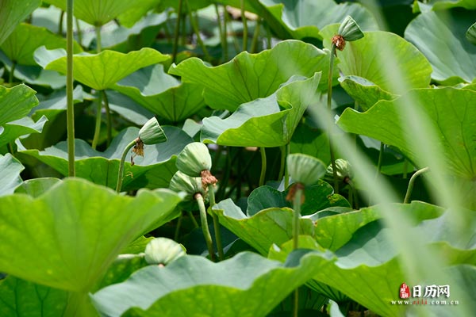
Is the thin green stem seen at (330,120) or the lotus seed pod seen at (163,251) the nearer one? The closer one is the lotus seed pod.
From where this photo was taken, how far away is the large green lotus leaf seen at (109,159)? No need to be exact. It's about 258 cm away.
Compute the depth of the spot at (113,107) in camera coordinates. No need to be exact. Roughly 324 cm from the viewpoint.
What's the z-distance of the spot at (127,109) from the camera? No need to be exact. I'd estimate 327 cm.
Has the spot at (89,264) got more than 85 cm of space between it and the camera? yep
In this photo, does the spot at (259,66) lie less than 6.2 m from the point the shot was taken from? yep
